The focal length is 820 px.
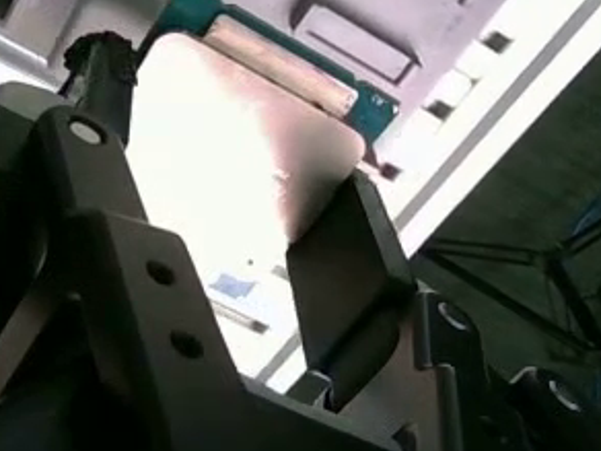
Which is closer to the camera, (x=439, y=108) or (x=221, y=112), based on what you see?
(x=221, y=112)

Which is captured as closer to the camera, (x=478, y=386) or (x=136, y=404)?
(x=136, y=404)

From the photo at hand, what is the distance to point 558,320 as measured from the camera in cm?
138.1

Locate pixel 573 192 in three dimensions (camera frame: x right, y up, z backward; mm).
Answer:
(457, 57, -1473)

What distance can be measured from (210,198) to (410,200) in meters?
0.29

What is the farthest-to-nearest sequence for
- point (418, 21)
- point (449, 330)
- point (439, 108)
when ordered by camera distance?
1. point (439, 108)
2. point (418, 21)
3. point (449, 330)

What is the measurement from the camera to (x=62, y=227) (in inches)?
3.63

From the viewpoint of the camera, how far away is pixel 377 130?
0.15m

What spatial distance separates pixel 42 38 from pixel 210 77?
248 mm

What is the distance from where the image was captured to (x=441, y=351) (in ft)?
0.38

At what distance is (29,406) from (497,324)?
156.4 cm

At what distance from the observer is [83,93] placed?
0.13 meters

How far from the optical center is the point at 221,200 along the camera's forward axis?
15.3 cm

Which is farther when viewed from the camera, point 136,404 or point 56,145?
point 56,145

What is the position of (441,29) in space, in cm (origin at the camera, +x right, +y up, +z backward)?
(6.1, 8.7, -37.1)

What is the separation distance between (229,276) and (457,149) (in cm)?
27.2

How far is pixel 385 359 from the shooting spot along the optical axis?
128 millimetres

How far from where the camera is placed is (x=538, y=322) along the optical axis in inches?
48.80

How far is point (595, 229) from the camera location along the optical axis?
1356 millimetres

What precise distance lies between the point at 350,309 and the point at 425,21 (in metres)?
0.26

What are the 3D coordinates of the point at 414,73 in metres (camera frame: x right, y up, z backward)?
(0.049, 0.067, -0.368)

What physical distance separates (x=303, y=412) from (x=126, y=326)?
2.5 cm

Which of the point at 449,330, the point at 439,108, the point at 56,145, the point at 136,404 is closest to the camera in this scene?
the point at 136,404
